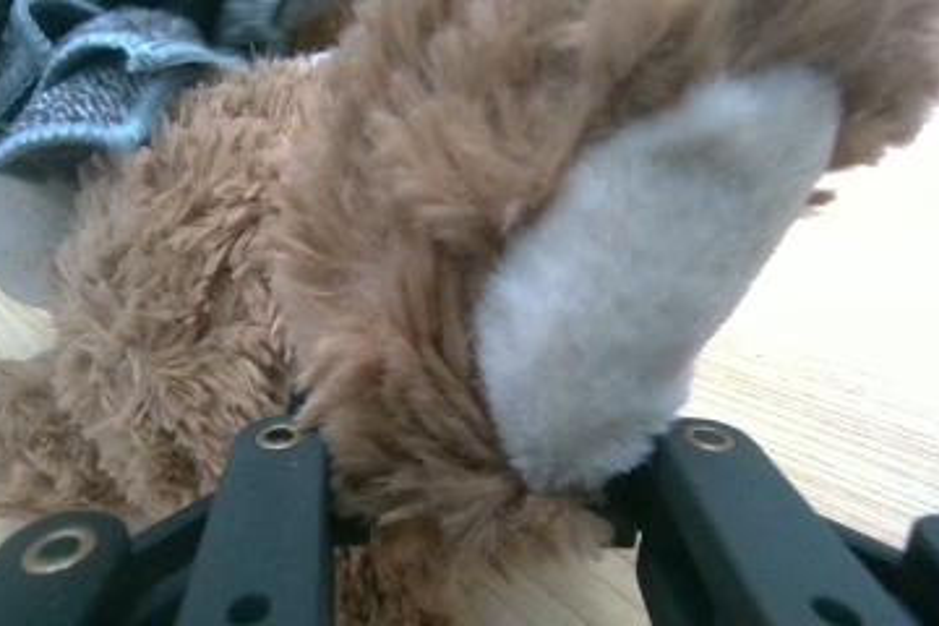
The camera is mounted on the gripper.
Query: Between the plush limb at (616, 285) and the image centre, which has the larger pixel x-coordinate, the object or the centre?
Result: the object
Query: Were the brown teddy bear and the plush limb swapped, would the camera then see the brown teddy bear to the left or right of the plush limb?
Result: right
